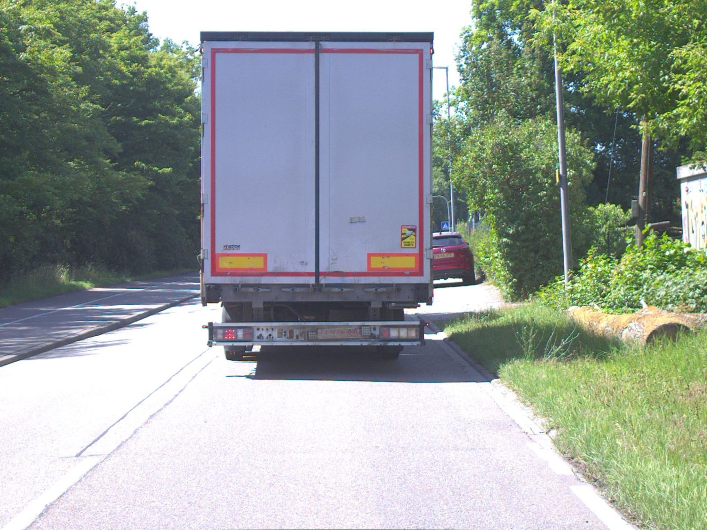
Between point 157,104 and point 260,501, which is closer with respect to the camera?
point 260,501

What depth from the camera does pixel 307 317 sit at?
18760mm

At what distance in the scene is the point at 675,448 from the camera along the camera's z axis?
898cm

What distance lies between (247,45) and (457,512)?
863 centimetres

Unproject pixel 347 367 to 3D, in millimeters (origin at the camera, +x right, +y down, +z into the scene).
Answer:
(-66, 1216, 18018)

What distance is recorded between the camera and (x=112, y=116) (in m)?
59.7

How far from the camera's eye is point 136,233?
72.9 meters

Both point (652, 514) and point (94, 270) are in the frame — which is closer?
point (652, 514)

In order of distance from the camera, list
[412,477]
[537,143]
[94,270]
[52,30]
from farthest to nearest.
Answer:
[94,270]
[52,30]
[537,143]
[412,477]

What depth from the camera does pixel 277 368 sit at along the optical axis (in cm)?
1793

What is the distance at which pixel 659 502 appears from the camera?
790 cm

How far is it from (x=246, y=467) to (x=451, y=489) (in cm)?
153

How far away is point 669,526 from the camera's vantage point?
298 inches

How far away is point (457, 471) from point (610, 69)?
9.95m

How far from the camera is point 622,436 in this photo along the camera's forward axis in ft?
32.5

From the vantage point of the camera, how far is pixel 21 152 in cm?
4825

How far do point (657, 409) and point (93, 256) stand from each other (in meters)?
58.2

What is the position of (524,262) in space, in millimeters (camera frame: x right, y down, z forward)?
(3727, -63, 32998)

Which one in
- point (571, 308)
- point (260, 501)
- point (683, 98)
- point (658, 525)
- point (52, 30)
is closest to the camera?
point (658, 525)

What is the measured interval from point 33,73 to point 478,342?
29005 mm

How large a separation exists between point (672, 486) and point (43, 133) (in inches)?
1701

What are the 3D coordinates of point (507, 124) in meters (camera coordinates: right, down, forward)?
(3.38, -3.05, 33.12)

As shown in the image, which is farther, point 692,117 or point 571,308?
point 571,308
